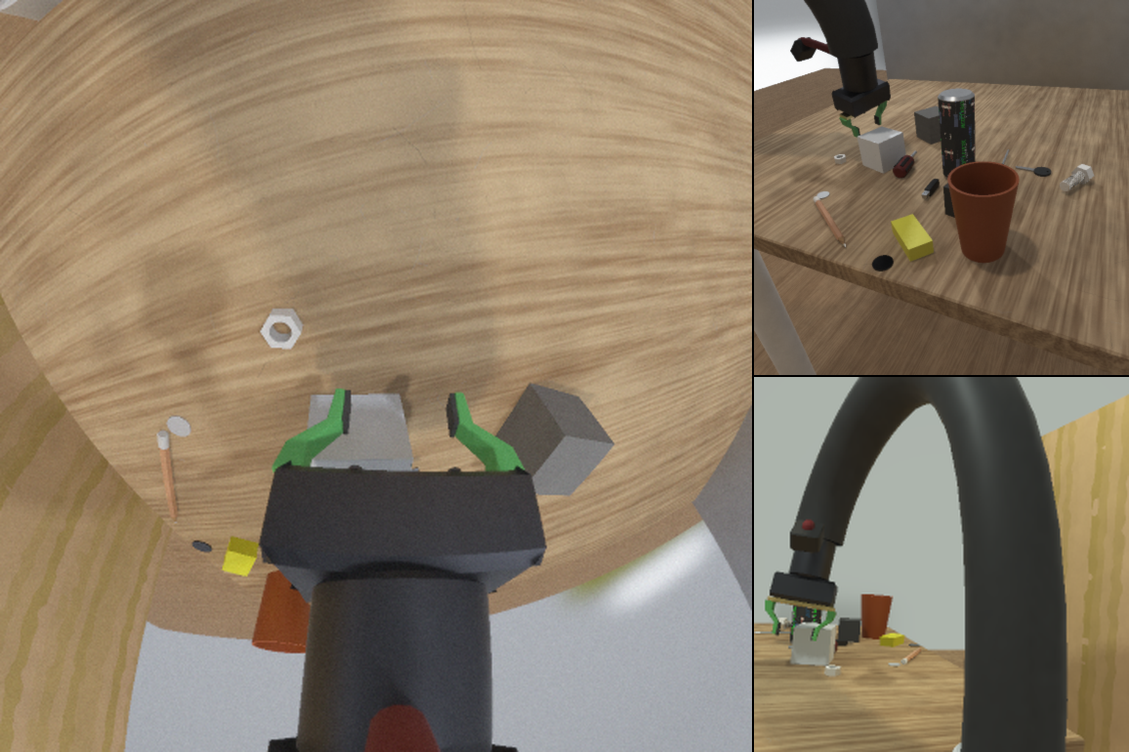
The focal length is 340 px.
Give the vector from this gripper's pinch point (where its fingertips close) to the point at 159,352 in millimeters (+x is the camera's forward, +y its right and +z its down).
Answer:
(23, -148, -25)

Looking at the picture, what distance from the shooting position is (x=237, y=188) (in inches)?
5.54

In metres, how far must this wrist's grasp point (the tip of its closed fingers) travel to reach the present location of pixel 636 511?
0.48

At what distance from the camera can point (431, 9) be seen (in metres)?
0.09

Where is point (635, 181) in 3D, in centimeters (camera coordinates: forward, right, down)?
(14.4, 16.0, -11.9)

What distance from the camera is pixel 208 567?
2195 millimetres

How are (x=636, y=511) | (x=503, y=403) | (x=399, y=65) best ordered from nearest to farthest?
(x=399, y=65), (x=503, y=403), (x=636, y=511)

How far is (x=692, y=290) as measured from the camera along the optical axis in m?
0.19

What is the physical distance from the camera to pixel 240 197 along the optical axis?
14.4cm

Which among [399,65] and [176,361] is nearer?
[399,65]

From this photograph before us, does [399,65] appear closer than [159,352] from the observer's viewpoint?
Yes

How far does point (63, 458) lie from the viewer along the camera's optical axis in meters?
0.43

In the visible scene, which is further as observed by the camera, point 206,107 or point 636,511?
point 636,511

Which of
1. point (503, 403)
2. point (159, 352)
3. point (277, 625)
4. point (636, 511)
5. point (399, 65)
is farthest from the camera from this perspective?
point (636, 511)

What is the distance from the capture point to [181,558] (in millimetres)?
2113

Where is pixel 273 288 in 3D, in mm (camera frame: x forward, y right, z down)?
(173, -54, -46)

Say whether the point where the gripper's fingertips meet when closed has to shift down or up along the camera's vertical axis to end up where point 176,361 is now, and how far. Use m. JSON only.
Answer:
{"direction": "up", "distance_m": 0.020}

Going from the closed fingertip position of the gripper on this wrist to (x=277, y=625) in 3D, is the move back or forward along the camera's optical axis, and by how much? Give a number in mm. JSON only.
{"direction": "forward", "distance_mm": 128}

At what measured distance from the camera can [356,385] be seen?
212 millimetres

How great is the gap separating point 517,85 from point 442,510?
0.634 feet

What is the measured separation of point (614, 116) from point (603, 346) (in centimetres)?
15.7

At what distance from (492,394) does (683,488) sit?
0.49m

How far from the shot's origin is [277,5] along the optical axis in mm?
88

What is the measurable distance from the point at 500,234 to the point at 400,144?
0.07 m

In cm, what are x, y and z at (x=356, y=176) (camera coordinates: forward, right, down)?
(14.4, -0.9, -9.5)

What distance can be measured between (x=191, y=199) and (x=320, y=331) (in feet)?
0.33

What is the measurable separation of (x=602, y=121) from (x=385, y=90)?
12.3 cm
